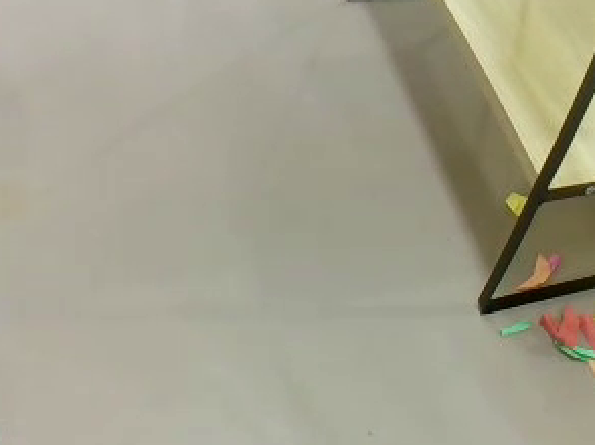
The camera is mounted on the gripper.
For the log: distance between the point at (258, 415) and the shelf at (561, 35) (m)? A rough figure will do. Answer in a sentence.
distance from the point at (258, 415) to the shelf at (561, 35) is roughly 0.34 m
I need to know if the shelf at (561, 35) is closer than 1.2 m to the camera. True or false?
true
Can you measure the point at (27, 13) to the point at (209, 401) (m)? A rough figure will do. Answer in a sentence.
A straight line from the point at (27, 13) to the point at (209, 401) would be 0.56 m long.
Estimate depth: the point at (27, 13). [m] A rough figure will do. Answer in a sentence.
The range from the camera to the point at (27, 13) is 0.84 m.
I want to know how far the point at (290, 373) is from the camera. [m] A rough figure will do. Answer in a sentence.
The range from the camera to the point at (290, 373) is 0.54 m.
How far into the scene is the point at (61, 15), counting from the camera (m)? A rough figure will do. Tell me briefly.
The camera depth at the point at (61, 15) is 0.82 m.
